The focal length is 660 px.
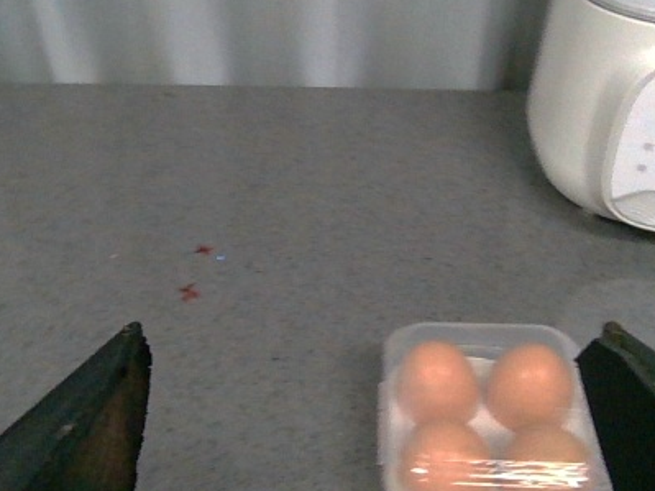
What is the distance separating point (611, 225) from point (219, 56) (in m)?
0.44

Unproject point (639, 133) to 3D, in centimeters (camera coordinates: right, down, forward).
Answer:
(21.1, -7.6, 44.6)

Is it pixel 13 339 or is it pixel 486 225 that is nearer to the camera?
pixel 13 339

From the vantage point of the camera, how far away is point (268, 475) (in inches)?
13.39

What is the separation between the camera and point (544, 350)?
1.093 ft

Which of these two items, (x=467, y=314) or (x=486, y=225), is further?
(x=486, y=225)

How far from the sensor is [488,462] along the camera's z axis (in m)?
0.29

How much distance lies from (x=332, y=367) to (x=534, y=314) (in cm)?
14.4

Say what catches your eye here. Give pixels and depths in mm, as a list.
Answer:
- box (389,462): 303 mm

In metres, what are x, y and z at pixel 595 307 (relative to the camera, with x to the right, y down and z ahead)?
(0.180, 0.042, 0.449)

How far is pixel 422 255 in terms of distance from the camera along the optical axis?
49.0 centimetres

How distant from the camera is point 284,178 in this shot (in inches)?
22.69

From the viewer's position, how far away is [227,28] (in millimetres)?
697

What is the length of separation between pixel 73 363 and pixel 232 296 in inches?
4.35

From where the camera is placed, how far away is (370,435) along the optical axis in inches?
14.23

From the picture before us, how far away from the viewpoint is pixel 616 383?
9.2 centimetres

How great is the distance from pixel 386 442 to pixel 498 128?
0.44 metres

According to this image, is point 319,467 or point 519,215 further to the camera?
point 519,215
